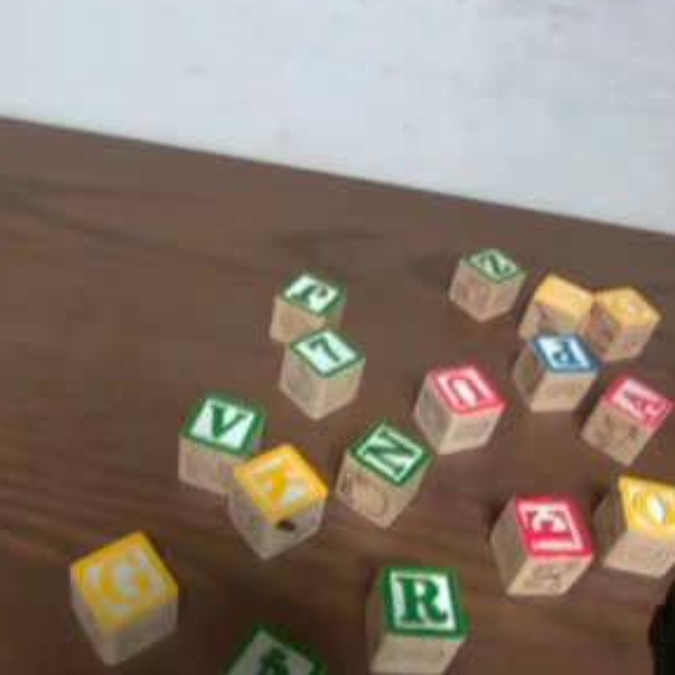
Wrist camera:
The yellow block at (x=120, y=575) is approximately 1.2 in in width.
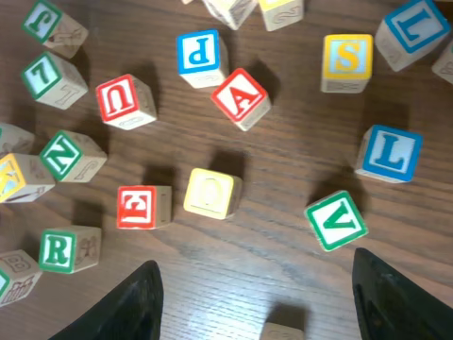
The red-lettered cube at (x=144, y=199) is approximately 1.5 in in width.
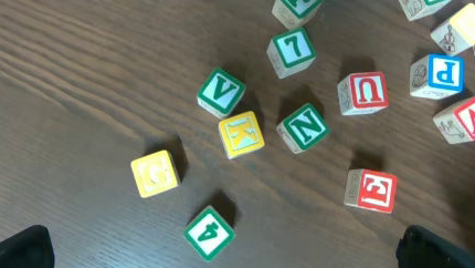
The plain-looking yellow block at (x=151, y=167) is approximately 1.2 in in width.
